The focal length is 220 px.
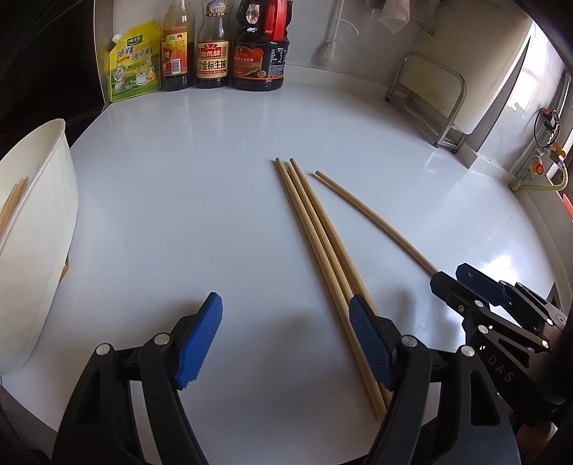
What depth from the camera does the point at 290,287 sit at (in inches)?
5.60

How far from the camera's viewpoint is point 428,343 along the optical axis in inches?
5.07

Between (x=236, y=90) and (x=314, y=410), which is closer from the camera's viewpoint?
(x=314, y=410)

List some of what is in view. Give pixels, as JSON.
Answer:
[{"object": "red handle", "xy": [275, 21]}]

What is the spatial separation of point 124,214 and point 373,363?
207mm

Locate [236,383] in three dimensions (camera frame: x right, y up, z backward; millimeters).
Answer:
(-28, -82, -103)

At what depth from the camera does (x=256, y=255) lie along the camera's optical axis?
15.2 centimetres

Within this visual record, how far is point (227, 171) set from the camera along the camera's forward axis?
19.5 centimetres

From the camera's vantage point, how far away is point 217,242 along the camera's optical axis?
15.2 cm

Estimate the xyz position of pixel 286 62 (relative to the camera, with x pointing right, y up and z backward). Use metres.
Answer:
(0.001, 0.388, -0.362)

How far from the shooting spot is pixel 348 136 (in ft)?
0.884

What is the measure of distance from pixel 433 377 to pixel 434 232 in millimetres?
179

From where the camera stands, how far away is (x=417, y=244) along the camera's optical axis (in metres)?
0.180

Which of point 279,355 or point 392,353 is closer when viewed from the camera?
point 392,353

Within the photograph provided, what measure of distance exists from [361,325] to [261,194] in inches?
5.20

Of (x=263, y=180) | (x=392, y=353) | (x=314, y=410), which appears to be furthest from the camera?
(x=263, y=180)

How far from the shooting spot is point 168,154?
0.660 ft

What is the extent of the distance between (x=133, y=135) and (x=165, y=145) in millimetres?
76
